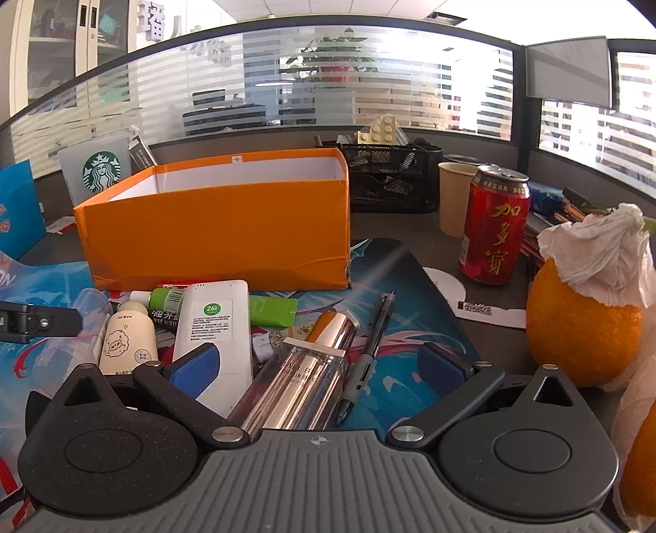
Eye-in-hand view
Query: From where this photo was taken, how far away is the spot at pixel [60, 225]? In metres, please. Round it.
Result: About 0.54 metres.
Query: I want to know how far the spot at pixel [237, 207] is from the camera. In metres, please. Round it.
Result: Approximately 0.24 metres.
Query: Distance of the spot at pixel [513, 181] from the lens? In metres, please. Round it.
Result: About 0.23 metres from the camera.
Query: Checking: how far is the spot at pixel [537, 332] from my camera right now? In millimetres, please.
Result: Estimated at 160 millimetres.
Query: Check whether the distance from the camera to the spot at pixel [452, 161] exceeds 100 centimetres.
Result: No
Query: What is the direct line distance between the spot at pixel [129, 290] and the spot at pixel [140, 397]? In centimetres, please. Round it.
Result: I get 27 centimetres.
